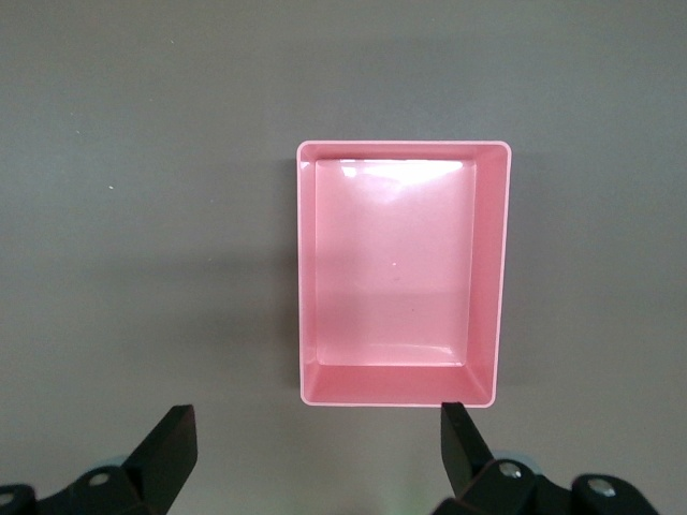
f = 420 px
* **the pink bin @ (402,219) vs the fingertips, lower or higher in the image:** Higher
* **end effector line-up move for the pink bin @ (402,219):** Right: 3.6 in / up: 2.6 in
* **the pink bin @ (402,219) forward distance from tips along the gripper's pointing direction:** 16.6 in
